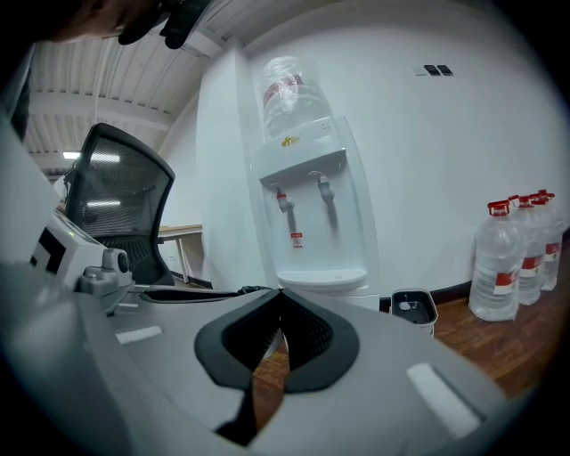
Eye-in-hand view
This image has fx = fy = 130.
**From point <346, 276>, how far is point <295, 175>? [centimeters]**
28.3 cm

**Looking at this photo, what's the depth of point <364, 126>? [centimeters]**
55.0 cm

**What is the Euclidean distance between point <364, 126> and point <378, 206>? [centimeters]**
43.3 cm

**Tell me how far into the scene point <315, 141> sits, measured from the camera. [centimeters]**
28.6 cm

**Depth check: which is nearer the camera, point <346, 276> or point <225, 108>?**
Point <346, 276>

**How far off is point <274, 142> from whoever took this picture? [centimeters]**
33.4 cm

